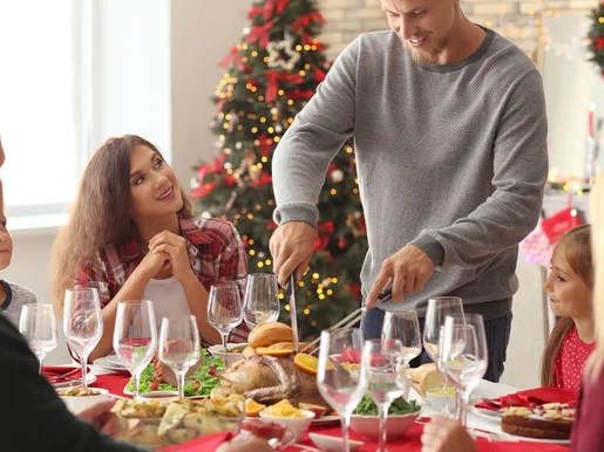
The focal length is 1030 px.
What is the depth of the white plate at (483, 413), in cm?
199.6
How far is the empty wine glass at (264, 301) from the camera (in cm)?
247.7
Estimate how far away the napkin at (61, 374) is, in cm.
245.7
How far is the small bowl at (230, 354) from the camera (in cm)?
253.0
